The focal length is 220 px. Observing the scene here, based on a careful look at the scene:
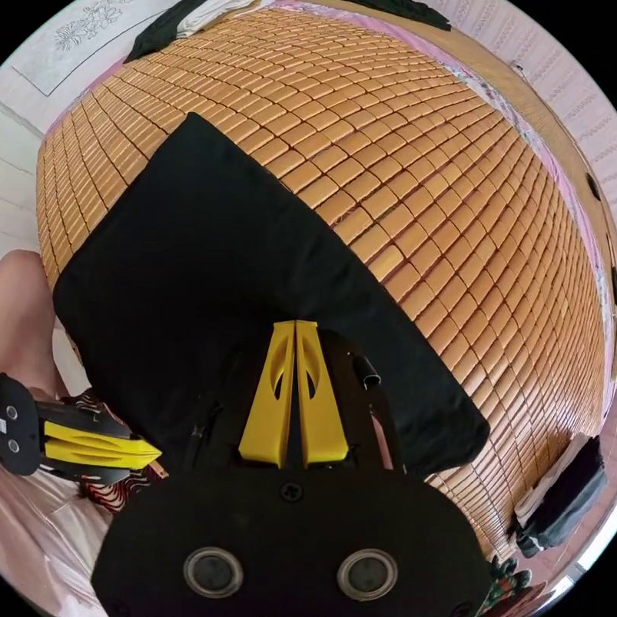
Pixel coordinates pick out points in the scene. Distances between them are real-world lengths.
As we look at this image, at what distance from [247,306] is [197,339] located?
0.05 metres

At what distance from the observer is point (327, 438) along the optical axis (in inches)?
2.35

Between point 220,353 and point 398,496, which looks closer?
point 398,496

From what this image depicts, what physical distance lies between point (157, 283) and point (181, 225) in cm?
5.6

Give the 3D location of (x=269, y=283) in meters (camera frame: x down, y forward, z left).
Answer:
(-0.020, 0.168, 0.031)

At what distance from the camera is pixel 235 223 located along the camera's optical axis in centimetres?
16.9

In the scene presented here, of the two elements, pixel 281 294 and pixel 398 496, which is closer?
pixel 398 496

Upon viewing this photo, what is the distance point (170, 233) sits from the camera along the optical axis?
16.5cm

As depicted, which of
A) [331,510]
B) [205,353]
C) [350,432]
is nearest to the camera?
[331,510]

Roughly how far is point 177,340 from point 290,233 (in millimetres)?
131

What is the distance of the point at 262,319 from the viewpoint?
6.62 inches

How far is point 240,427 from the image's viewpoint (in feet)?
0.20

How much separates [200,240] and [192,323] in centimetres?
7.2

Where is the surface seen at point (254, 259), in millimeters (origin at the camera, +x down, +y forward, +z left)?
(-40, 169, 43)

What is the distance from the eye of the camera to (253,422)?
2.46 inches

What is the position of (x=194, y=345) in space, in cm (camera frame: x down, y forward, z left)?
(3.0, 16.3, 9.5)

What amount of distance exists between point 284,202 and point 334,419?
0.17 meters

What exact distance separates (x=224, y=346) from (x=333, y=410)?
0.407ft

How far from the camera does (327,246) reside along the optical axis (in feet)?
0.56

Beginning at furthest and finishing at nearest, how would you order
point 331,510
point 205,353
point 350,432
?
point 205,353 → point 350,432 → point 331,510

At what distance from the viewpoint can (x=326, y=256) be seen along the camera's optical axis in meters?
0.17

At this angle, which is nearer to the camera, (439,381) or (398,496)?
(398,496)

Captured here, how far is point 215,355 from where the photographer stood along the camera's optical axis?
165 mm
